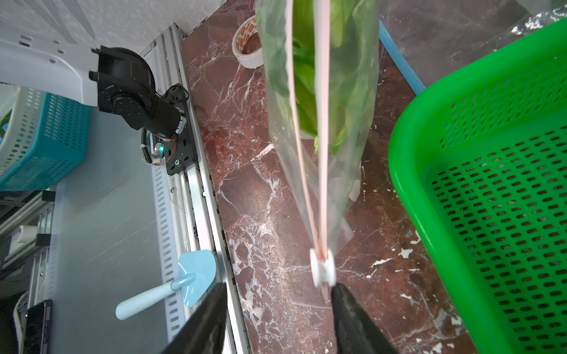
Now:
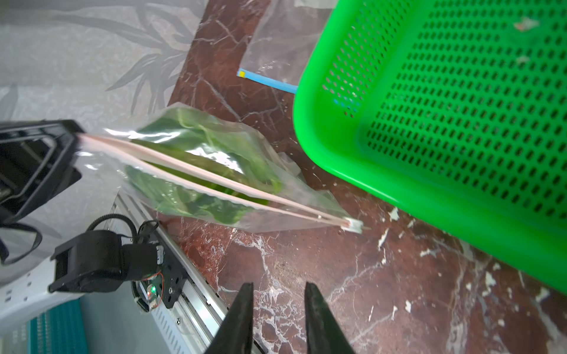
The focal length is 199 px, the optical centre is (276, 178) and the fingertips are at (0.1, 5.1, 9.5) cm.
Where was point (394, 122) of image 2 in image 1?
[473, 183]
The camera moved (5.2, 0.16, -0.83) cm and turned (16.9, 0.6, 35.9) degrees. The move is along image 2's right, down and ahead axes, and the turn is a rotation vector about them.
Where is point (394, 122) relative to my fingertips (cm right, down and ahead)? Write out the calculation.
Same point in image 1: (473, 183)
Lens distortion: small
Corrected for the turn = (473, 183) rotated by (-16.9, -0.6, -35.9) degrees = (446, 126)
Shift in x = 446 − 394 = 52 px
Pixels from centre = 446 − 276 = 170 px
Depth = (focal length × move right − pixels from centre × move ahead) / shift = (199 × 5.2 − 170 × (-0.83)) / 52 = (1034.8 − (-141.1)) / 52 = 1175.9 / 52 = 22.6 cm
Right of the camera ≈ 13.4 cm
Down from the camera ≈ -5.9 cm
Offset = (right, down, depth) − fingertips = (13.4, -5.9, 22.6) − (0.1, 5.1, 9.5) = (13.3, -11.0, 13.1) cm
Would closing now pinch that exact spot? no
